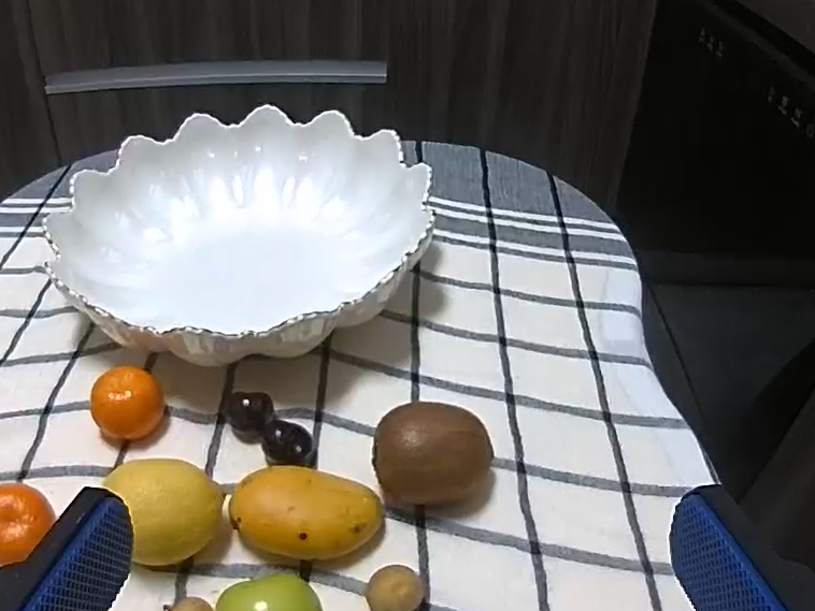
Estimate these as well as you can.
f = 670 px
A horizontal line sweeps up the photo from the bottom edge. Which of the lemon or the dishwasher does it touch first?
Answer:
the lemon
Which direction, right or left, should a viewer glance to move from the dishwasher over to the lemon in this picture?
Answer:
left
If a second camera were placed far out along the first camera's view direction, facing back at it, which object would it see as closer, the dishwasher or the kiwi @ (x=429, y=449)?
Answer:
the dishwasher
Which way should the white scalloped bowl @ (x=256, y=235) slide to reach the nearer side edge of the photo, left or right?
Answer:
left
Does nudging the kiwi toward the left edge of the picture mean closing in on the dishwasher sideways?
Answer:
no
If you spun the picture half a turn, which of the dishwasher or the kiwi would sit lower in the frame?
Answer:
the dishwasher
